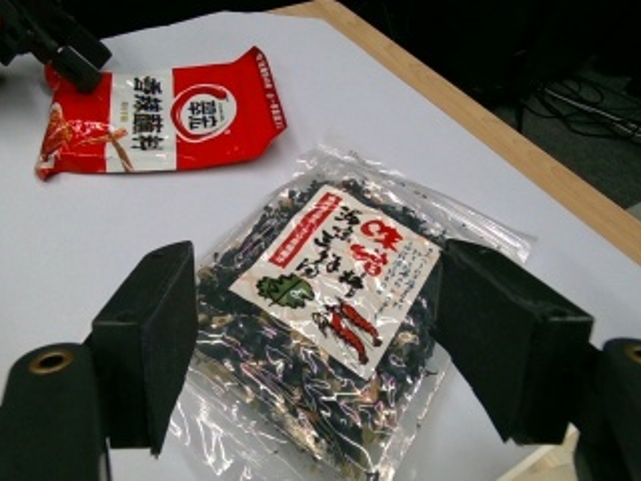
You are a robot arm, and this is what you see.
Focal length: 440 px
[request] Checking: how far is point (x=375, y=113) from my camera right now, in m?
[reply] 0.446 meters.
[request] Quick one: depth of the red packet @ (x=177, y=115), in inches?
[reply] 15.9 inches.
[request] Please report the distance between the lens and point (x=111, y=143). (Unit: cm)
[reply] 35.9 centimeters.
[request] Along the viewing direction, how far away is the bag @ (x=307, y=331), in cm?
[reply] 25.7 centimeters.
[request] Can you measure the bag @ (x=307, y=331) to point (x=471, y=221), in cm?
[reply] 17.3 centimeters.
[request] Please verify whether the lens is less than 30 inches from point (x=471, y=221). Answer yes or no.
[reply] Yes.
